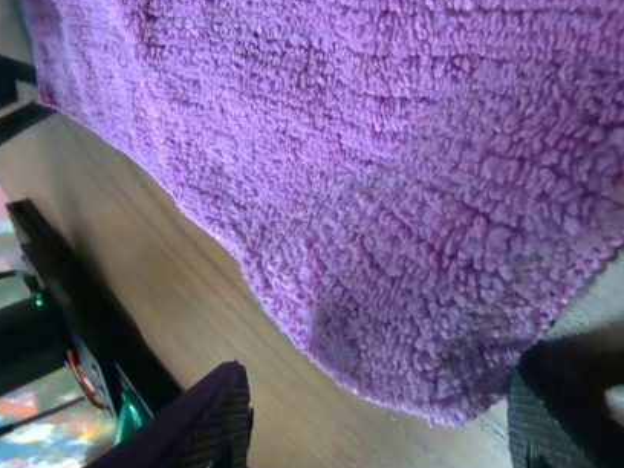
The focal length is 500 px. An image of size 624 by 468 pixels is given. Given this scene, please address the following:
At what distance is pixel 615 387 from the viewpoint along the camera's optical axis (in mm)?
76

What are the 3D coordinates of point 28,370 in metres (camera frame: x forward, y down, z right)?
(0.393, 0.099, -0.204)

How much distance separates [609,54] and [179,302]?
0.741ft

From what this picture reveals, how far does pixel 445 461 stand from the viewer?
0.122 meters

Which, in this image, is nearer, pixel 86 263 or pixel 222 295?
pixel 222 295

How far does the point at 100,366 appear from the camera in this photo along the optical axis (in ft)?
1.141

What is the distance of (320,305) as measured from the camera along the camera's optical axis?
0.111m

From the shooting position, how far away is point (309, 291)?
115 millimetres

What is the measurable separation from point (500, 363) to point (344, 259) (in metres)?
0.037

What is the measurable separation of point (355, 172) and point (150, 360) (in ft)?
0.929

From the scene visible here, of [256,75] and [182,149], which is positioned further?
[182,149]

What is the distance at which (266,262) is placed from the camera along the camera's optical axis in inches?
5.19

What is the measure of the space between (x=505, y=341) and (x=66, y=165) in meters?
0.332

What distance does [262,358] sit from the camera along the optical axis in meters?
0.194

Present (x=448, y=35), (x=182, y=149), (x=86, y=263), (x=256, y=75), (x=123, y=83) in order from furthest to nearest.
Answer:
(x=86, y=263)
(x=123, y=83)
(x=182, y=149)
(x=256, y=75)
(x=448, y=35)

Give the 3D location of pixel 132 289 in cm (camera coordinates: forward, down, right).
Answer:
(32.1, 3.4, -10.8)

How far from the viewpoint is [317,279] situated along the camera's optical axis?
112mm

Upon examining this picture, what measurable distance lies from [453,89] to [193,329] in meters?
0.203

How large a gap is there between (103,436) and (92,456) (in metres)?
0.071

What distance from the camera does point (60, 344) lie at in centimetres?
40.3

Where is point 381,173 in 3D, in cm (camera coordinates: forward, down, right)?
(9.5, -1.2, 1.4)

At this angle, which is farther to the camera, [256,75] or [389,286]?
[256,75]

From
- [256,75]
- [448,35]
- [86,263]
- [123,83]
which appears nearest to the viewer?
[448,35]
